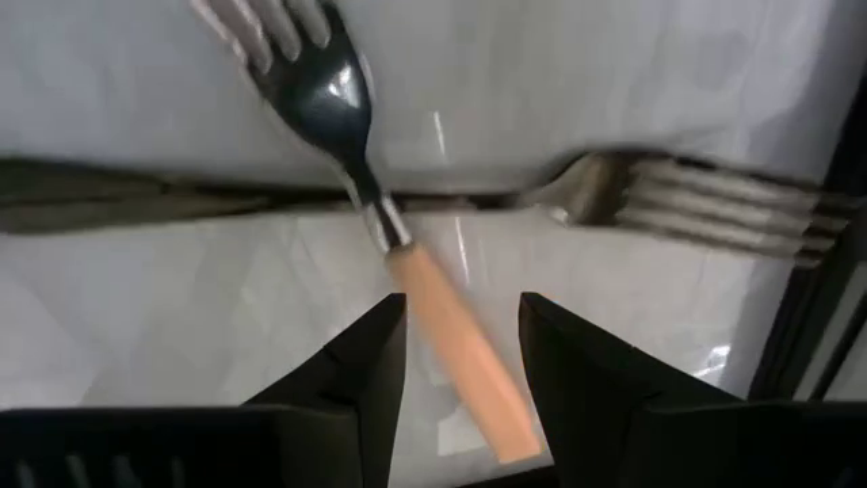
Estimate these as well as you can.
To aim at the orange-handled fork located at (454, 344), where should the TCP go, across and up or down, in cm? A rough figure will do. 0 centimetres to the left, then 3 centimetres down
If the hand keeps moving straight where it points, how far until the fingertips are level with the dark fork located at (705, 204), in cm? A rough figure will do. 3 centimetres
How far in front of the end effector tip, along its axis, is the orange-handled fork located at (454, 344), in cm? A rough figure will do. 3 centimetres
State the lateral offset of the dark fork located at (705, 204) with respect to the gripper tips. (in cm) A rough figure will do. 7 centimetres to the right
